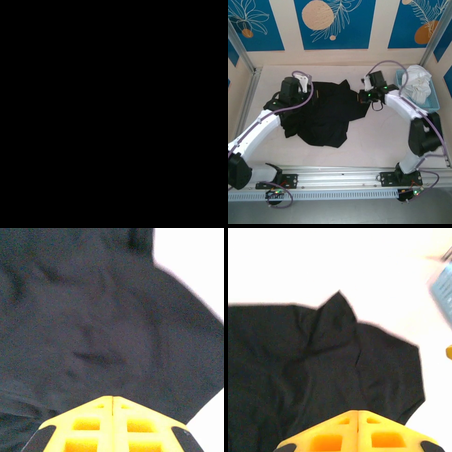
How far in front of the tool tip does the crumpled black cloth t-shirt located at (268, 367) sit along the gripper's pointing direction, ignoring sideways offset? Report lengths in mm.
Answer: 196 mm.
Tell me which way, left or right, the TCP should go for the crumpled black cloth t-shirt located at (268, 367).
Answer: Left.
